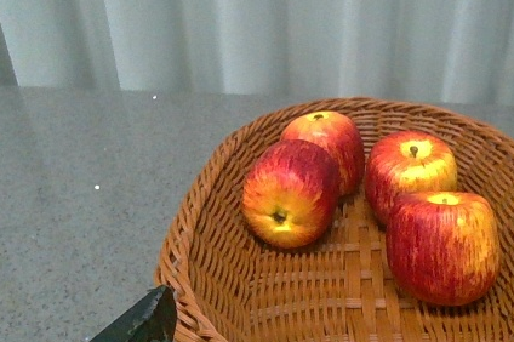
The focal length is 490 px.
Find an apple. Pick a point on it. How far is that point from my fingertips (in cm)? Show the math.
Where the fingertips would meet: at (369, 293), depth ~ 10.2 cm
Apple: at (441, 235), depth ~ 26.2 cm
Forward = object depth - fingertip depth = 26.2 - 10.2 = 16.0 cm
Right of the fingertips ~ 5.3 cm
Down from the fingertips ~ 0.3 cm
Total distance = sqrt(forward**2 + right**2 + down**2) = sqrt(16.0**2 + 5.3**2 + 0.3**2) = 16.9 cm
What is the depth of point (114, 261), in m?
0.345
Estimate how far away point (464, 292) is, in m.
0.268
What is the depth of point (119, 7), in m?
0.622
